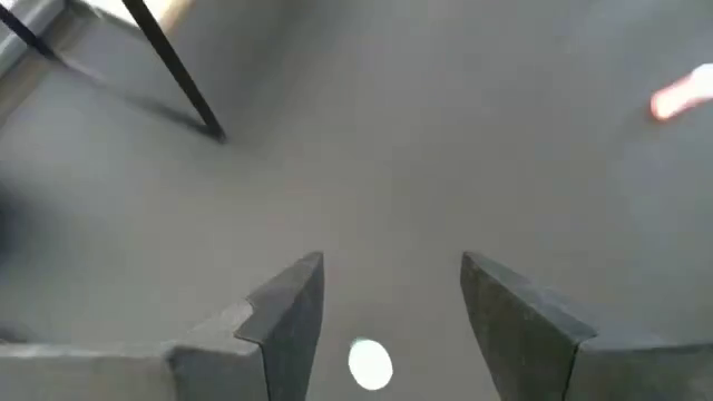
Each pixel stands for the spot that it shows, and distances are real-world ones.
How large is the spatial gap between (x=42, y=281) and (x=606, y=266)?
50.8cm

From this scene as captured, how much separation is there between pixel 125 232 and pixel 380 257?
0.752ft

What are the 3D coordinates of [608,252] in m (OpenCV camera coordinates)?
(0.244, 0.047, 0.349)

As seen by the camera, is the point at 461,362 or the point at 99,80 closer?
the point at 461,362

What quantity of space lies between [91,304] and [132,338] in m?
0.046

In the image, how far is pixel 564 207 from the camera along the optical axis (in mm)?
358

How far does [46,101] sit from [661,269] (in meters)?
0.620

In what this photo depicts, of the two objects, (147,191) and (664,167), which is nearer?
(147,191)

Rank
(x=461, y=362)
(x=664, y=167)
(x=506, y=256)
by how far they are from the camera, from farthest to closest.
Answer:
1. (x=664, y=167)
2. (x=506, y=256)
3. (x=461, y=362)

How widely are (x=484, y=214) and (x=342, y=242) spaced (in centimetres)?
14.0

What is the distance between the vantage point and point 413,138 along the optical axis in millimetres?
365

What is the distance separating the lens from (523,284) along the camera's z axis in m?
0.079

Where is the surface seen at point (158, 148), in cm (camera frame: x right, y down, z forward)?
(-19.1, -5.3, 34.2)

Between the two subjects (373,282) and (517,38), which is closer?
(373,282)

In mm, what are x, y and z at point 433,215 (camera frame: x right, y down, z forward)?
(71, 11, 345)

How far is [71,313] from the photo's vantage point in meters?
0.297

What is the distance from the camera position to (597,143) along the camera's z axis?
1.247 feet

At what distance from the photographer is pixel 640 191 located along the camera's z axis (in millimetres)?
369

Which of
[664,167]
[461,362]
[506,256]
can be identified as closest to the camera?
[461,362]

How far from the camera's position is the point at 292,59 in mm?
379

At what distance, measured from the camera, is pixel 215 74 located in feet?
1.207

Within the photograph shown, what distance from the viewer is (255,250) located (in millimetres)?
323

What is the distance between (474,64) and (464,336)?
0.284 m
